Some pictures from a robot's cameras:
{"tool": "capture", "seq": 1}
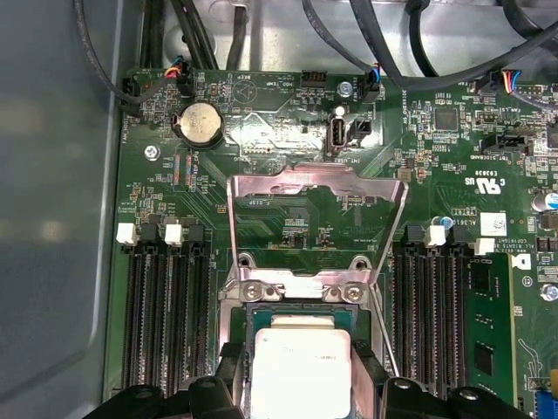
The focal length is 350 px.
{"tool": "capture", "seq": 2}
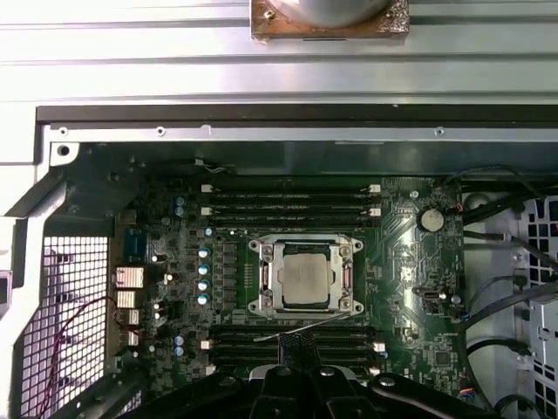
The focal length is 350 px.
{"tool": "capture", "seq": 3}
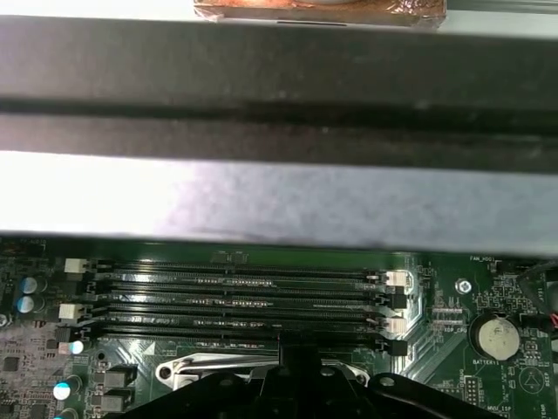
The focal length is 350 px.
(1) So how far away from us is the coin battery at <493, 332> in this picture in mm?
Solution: 166 mm
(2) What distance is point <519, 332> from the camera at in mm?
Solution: 172 mm
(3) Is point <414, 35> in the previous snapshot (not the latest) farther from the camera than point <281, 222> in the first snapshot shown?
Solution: Yes
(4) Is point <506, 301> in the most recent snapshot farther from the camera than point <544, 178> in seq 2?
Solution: No
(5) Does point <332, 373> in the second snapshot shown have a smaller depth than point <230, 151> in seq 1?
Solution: Yes
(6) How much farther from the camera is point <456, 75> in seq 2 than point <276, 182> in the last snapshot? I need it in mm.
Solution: 312 mm
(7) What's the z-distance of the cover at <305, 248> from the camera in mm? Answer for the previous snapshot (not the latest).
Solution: 309 mm
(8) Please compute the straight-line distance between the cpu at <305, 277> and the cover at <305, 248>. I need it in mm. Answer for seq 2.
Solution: 25 mm
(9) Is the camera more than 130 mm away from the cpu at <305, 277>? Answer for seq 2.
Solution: Yes
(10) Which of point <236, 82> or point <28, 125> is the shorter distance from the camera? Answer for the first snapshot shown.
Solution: Point <28, 125>
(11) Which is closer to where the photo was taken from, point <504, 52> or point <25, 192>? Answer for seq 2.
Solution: Point <25, 192>
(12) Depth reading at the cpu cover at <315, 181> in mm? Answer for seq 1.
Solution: 168 mm
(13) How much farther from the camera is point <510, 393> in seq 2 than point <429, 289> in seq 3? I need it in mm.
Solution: 140 mm
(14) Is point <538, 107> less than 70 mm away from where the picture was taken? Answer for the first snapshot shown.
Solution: No
